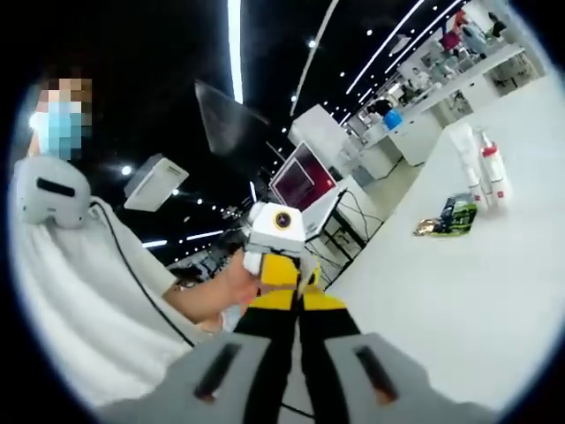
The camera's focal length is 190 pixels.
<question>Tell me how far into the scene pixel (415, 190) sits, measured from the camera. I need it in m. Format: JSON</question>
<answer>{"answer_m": 0.480}</answer>
